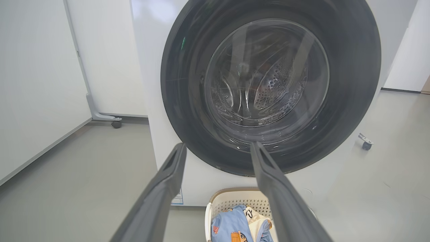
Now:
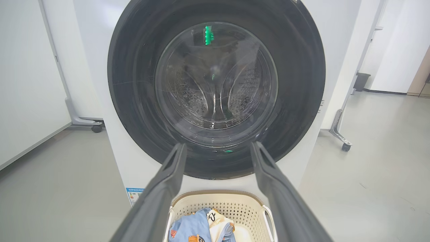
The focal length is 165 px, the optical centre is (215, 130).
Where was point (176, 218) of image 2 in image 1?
[214, 214]
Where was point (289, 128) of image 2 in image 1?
[335, 127]
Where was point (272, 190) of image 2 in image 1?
on the gripper
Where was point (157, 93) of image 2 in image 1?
[203, 90]
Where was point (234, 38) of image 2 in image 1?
[289, 35]
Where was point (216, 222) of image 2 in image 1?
[253, 219]
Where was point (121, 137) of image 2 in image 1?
[163, 134]
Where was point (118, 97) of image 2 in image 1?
[167, 94]
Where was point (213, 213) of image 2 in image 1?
[249, 210]
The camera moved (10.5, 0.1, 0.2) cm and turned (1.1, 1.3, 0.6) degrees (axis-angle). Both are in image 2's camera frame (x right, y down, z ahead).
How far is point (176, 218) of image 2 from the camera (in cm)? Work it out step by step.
Match in image 1: (214, 214)
Lens distortion: small
With the camera's turn undone = (214, 214) rotated by (-1.1, -1.3, -0.6) degrees = (211, 218)
Disparity in x = 211 − 176 = 35 px
Pixels from centre = 211 − 215 = -4 px
Depth = (focal length × move right − pixels from centre × move ahead) ÷ disparity = (165 × 10.5 − (-4) × 0.2) ÷ 35 = (1732.5 − (-0.8)) ÷ 35 = 1733.3 ÷ 35 = 49.5 cm
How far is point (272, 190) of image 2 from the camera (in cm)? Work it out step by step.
Match in image 1: it moves with the camera, so can't triangulate
Depth ≈ 7.4 cm
